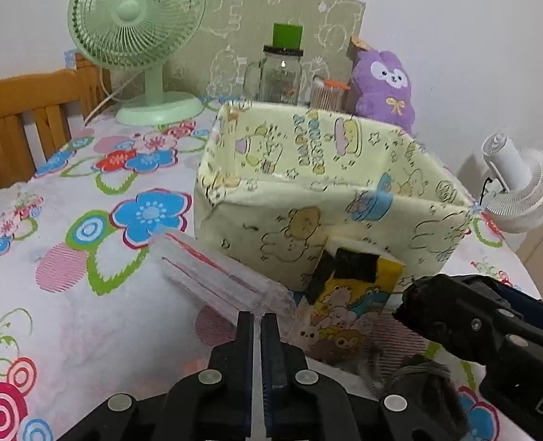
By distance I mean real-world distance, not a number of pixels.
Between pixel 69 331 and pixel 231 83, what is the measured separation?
23.27 inches

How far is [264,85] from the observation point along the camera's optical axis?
484 millimetres

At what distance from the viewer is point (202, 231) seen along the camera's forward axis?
171mm

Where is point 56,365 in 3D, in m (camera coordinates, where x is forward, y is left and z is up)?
(0.140, 0.149, -0.098)

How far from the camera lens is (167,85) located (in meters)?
0.582

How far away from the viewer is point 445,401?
10.9 centimetres

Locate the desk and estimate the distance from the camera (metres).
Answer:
[30,302], 0.171 metres

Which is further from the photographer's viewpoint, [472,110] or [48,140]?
[472,110]

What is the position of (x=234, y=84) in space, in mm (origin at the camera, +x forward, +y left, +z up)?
(602, 78, 310)

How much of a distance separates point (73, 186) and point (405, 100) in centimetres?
60.6

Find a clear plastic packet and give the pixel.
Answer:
(222, 279)

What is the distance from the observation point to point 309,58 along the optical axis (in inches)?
22.61

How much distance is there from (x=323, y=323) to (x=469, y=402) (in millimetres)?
149

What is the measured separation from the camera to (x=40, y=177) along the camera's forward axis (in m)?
0.312

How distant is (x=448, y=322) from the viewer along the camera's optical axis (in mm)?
105

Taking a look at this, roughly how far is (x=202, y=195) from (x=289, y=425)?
12.0 cm

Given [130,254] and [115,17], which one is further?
[115,17]

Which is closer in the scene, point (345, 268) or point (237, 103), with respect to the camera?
point (345, 268)

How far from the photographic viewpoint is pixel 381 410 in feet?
0.201
